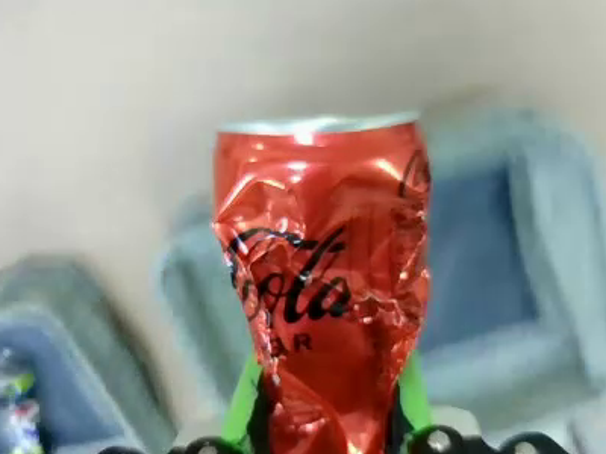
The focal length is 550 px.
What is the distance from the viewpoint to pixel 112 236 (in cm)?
40.6

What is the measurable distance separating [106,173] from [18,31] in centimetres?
12.6

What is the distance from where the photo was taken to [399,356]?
0.122 metres

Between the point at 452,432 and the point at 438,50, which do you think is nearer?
the point at 452,432

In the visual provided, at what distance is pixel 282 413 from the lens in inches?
4.92

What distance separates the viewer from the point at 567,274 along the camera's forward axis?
1.116ft

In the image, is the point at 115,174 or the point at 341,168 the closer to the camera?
the point at 341,168

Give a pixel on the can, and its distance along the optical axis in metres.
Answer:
(326,335), 0.119 metres

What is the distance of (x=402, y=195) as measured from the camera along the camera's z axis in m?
0.115

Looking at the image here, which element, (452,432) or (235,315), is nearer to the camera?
(452,432)

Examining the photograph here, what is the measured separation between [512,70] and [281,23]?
0.160m

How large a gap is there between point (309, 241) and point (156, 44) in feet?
0.940

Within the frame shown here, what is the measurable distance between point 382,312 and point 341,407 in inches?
0.98

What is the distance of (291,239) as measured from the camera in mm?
114

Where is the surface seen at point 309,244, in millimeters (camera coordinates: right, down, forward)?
(1, 4, 114)

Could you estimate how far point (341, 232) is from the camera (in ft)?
0.371

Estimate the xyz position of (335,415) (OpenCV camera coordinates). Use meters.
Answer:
(0.007, 0.044, 0.123)

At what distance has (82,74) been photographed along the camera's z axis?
35.8cm
